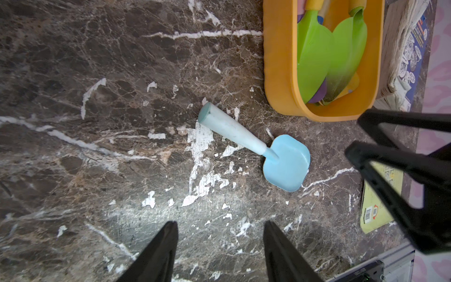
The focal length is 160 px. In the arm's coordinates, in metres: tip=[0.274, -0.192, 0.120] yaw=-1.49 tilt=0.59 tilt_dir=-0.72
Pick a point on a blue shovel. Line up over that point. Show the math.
Blue shovel: at (287, 162)
Where the gripper would land: (182, 178)
Gap right in the image ~ 0.154 m
Gap up in the image ~ 0.008 m
Image right, in the arm's axes = (cos(yaw), sin(yaw)) = (cos(-1.49), sin(-1.49)) = (0.081, -0.997)
Image up, in the arm's axes = (-sin(yaw), cos(yaw)) = (0.997, 0.081)
Move = gap right * image right + gap up * image up = 0.154 * (0.081, -0.997) + 0.008 * (0.997, 0.081) = (0.020, -0.153) m
Goal = tip + move = (0.274, -0.192) + (0.020, -0.153) = (0.294, -0.345) m
Length of the move = sqrt(0.020**2 + (-0.153)**2) = 0.154 m
Already lined up (within 0.02 m)? 0.154 >= 0.02, so no
